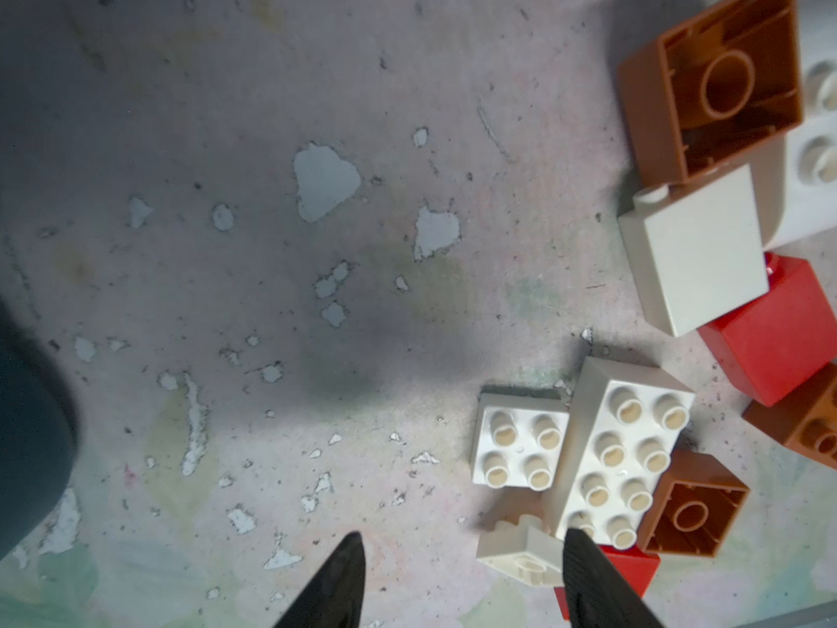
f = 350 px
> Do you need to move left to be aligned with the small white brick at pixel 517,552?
no
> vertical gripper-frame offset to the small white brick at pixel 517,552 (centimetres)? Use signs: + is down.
+3.6
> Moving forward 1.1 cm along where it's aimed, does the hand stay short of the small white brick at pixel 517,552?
yes
